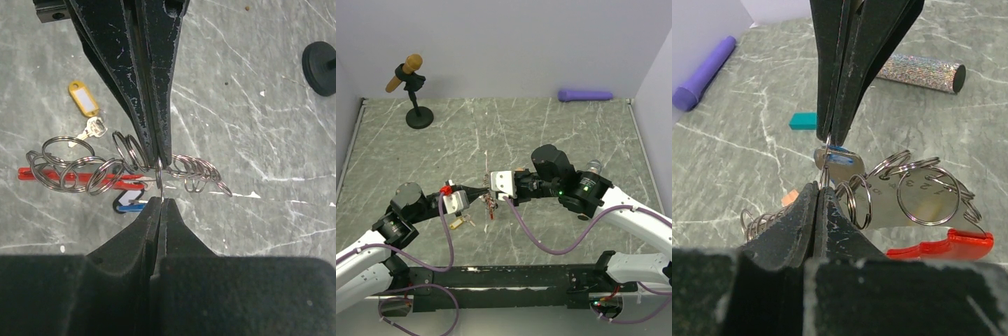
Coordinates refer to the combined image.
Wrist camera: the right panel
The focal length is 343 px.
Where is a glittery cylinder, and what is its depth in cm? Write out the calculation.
Pixel: (920, 71)
Edge pixels: (919, 86), (925, 57)
Size in pixels = √((925 − 919)² + (86 − 57)²) = 30 px
Real size ≈ 4.0 cm
Depth = focal length × real size / size in pixels = 343 × 4.0 / 30 = 45.7 cm
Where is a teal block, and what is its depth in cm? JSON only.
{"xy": [802, 122], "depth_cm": 53.7}
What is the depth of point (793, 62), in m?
0.686
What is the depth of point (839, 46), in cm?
12.3
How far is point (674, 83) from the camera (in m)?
0.712
